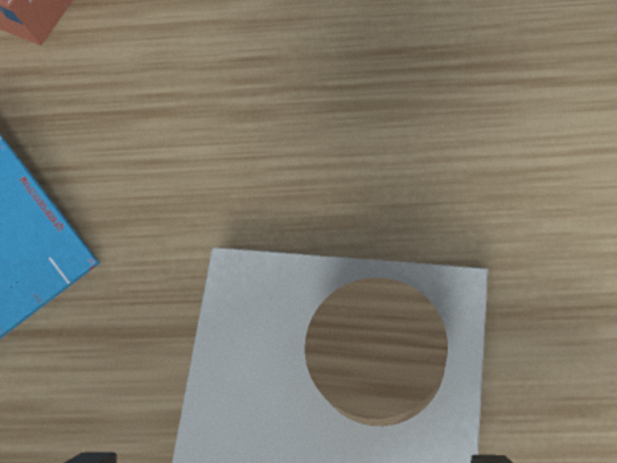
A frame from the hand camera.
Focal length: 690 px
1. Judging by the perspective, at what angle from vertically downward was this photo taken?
23°.
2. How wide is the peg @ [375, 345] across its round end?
1.6 in.
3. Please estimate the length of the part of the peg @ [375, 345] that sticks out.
0.8 in.
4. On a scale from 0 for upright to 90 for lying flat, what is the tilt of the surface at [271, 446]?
90°.
